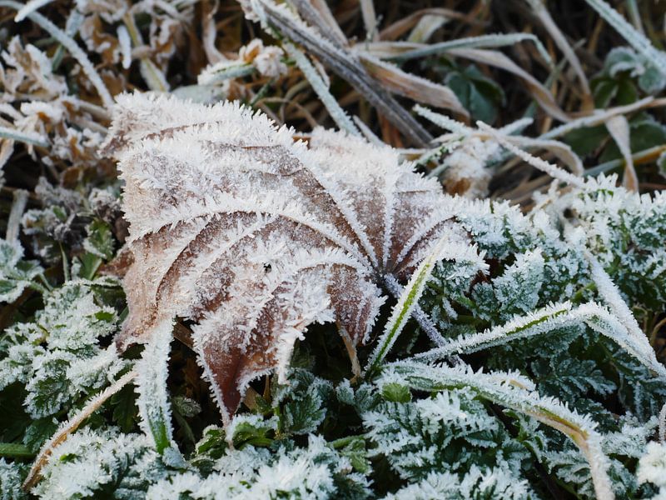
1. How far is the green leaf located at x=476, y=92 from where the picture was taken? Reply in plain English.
Roughly 23.9 centimetres from the viewpoint.
